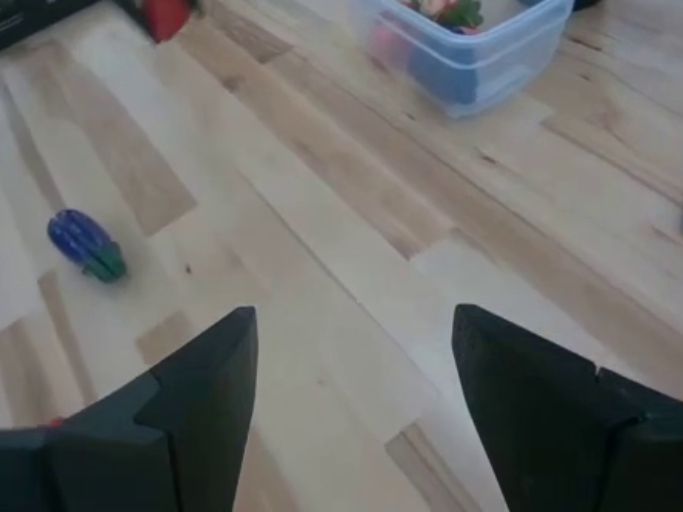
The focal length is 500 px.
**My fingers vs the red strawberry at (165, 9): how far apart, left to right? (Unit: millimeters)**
left by 107 mm

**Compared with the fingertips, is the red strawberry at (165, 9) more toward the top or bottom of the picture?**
top

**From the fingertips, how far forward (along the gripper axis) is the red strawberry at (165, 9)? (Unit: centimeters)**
26.7 cm

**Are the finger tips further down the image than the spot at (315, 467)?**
no

